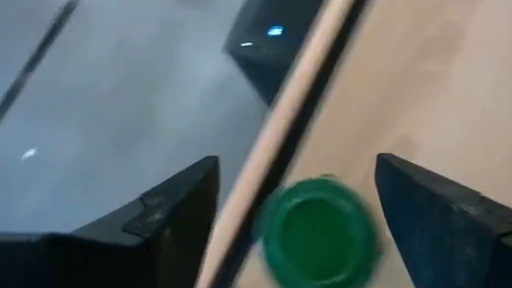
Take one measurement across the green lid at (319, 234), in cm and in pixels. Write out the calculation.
Actual size ~ 4.4 cm
Edges: (257, 234), (377, 234)
Size in the image = 377 - 257 = 120 px
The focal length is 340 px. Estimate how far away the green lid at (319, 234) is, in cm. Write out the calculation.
Depth = focal length * actual size / size in the image = 340 * 4.4 / 120 = 12.5 cm
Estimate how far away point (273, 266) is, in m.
0.122
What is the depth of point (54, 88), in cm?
158.6
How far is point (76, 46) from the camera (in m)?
1.639
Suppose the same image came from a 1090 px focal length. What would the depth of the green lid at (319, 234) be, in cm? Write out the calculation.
Depth = focal length * actual size / size in the image = 1090 * 4.4 / 120 = 40.0 cm
